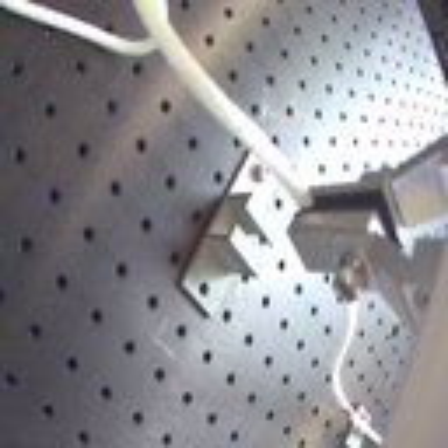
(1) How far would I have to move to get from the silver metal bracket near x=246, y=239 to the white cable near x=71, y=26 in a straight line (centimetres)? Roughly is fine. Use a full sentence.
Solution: Taking depth into account, the silver metal bracket near x=246, y=239 and the white cable near x=71, y=26 are 13 cm apart.
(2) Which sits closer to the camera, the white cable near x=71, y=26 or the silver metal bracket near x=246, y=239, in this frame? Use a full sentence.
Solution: When the white cable near x=71, y=26 and the silver metal bracket near x=246, y=239 are compared by distance to the camera, the closer is the white cable.
